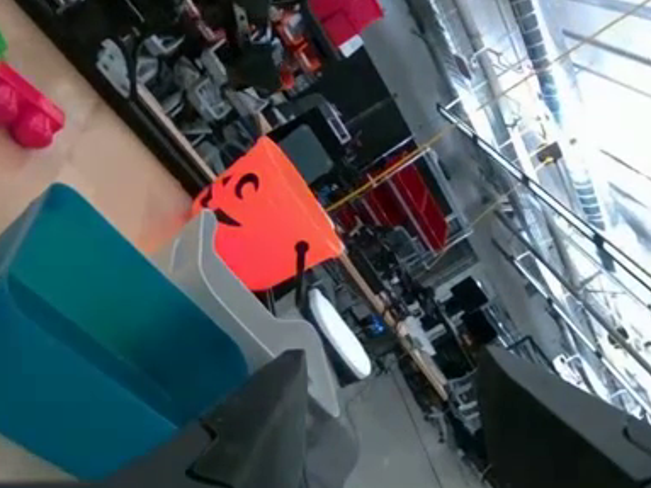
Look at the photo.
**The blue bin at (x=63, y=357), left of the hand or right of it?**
left

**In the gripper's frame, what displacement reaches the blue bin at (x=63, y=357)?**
left by 13.0 cm / down by 6.3 cm / forward by 11.6 cm

